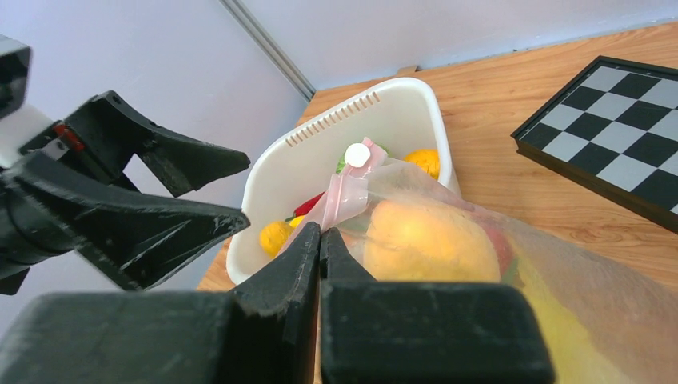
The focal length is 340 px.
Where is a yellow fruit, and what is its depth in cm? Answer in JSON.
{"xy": [274, 235], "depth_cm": 53.9}
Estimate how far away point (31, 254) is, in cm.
22.4
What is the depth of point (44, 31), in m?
0.602
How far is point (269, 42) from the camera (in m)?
0.909
